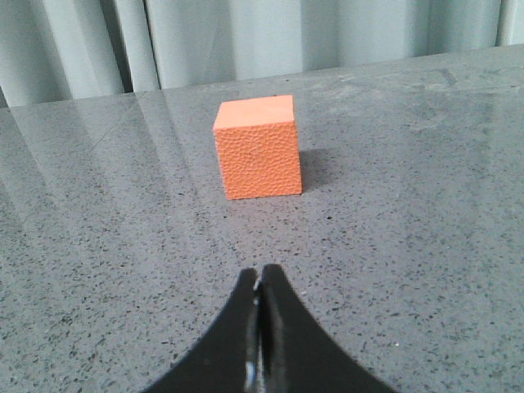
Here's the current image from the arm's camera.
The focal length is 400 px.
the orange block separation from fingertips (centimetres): 18.5
